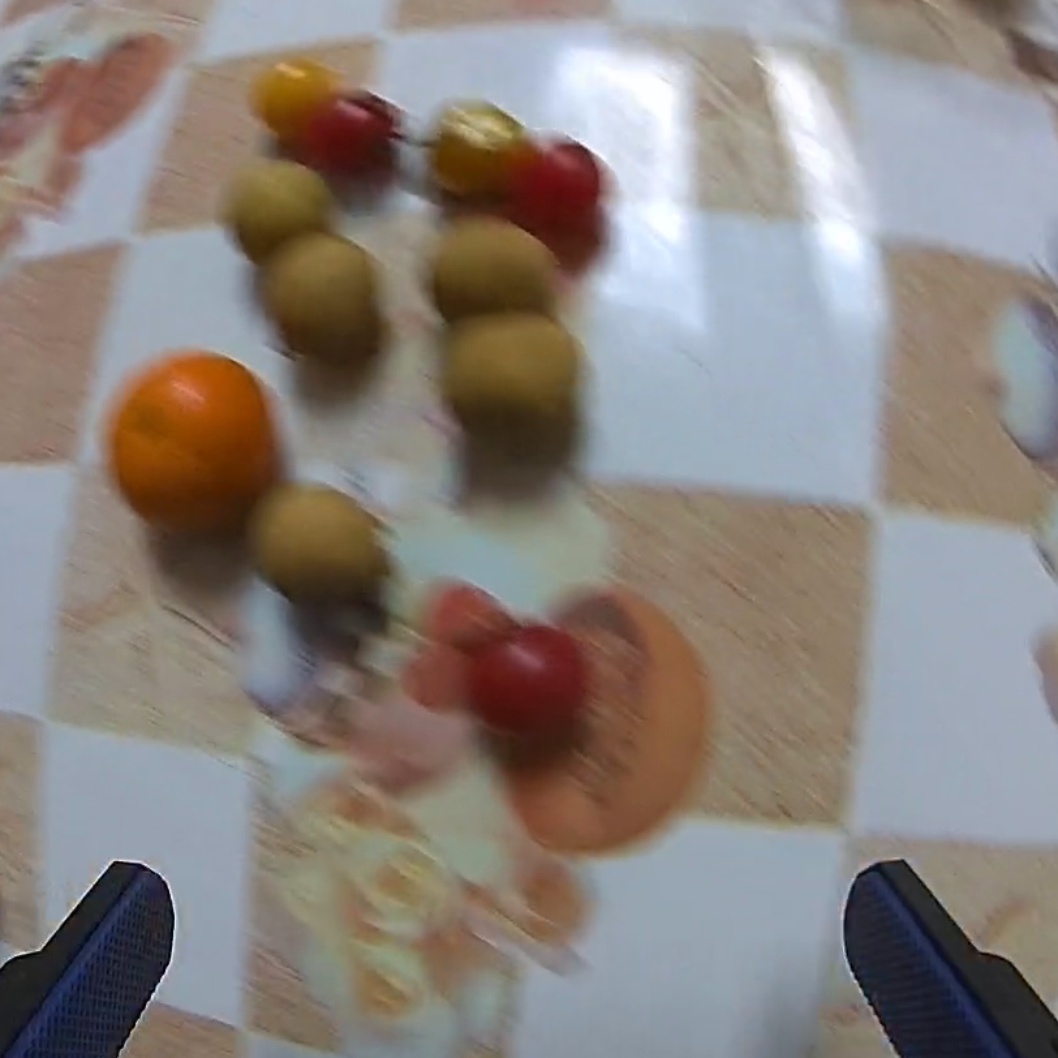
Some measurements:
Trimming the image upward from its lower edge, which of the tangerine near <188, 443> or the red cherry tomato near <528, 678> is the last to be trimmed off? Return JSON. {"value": "the tangerine"}
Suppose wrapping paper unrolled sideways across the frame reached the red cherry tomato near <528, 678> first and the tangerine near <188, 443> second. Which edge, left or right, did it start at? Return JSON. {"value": "right"}
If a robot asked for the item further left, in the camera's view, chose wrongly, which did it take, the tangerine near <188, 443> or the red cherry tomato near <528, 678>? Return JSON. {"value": "the red cherry tomato"}
